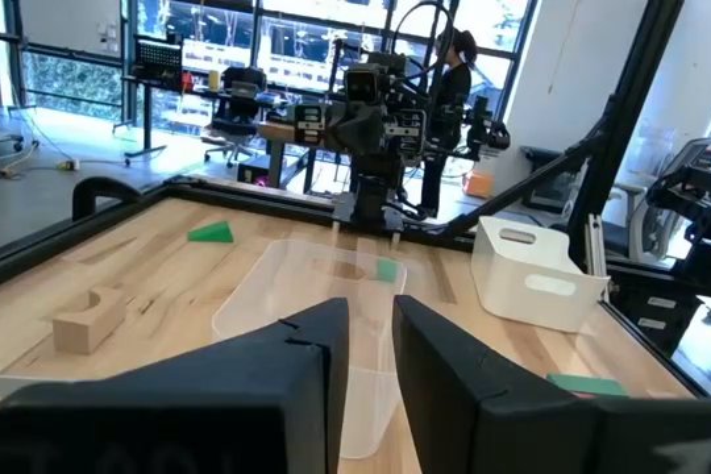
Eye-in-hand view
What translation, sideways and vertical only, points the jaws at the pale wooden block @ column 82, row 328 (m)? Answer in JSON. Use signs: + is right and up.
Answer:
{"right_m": -0.214, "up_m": -0.130}
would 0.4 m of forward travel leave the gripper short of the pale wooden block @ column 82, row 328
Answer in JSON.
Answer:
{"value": false}
